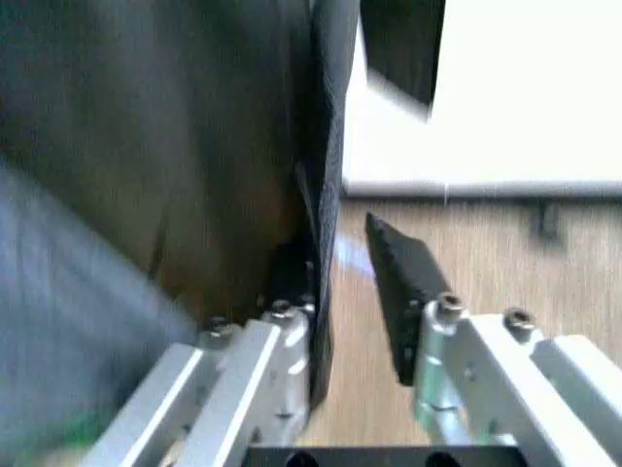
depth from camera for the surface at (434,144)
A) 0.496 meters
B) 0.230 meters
A
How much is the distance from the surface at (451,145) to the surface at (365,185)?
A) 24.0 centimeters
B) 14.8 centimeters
B
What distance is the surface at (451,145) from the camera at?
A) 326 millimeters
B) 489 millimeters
B
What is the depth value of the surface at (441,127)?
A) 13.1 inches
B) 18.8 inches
B
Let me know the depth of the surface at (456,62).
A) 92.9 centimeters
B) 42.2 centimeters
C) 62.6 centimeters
B
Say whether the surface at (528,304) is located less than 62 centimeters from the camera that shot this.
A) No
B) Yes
B
